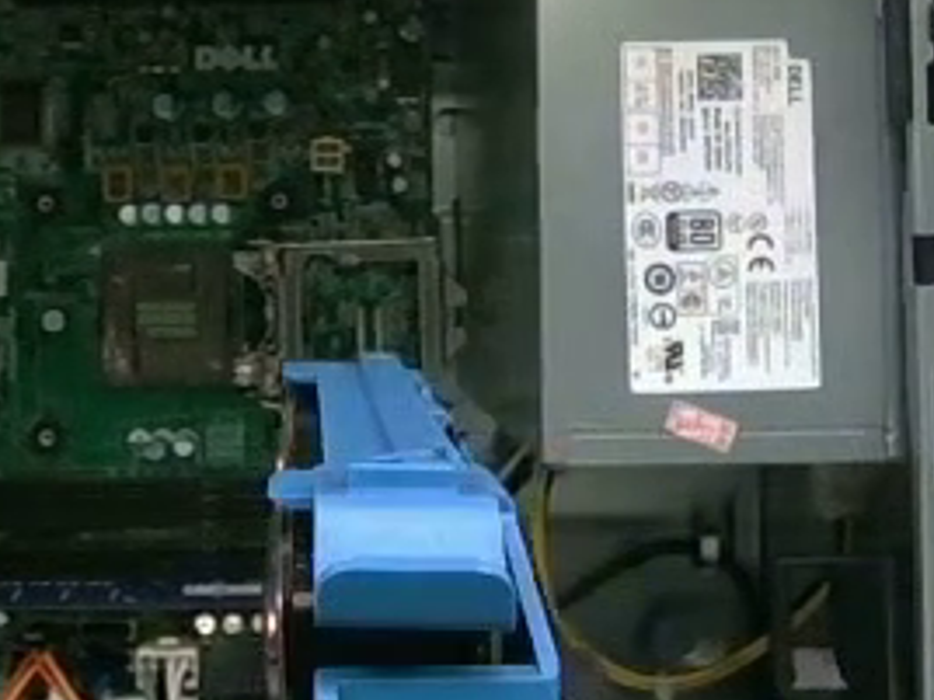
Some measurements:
If the two vertical halves of the frame changed places, would the small square chip seen at <165, 294> be found to the left of the centre line?
A. yes
B. no
=> B.
If the photo were rotated a quarter turn counterclockwise, would the motherboard seen at <12, 249> end up nearer the bottom or top?
A. bottom
B. top
=> A.
Which side of the frame should the arm head for if it wants to avoid the motherboard seen at <12, 249>: right or left?
A. right
B. left
=> A.
Which half of the picture would contain the small square chip seen at <165, 294>, right or left, after a flip that keeps the left and right edges where they are?
A. right
B. left
=> B.
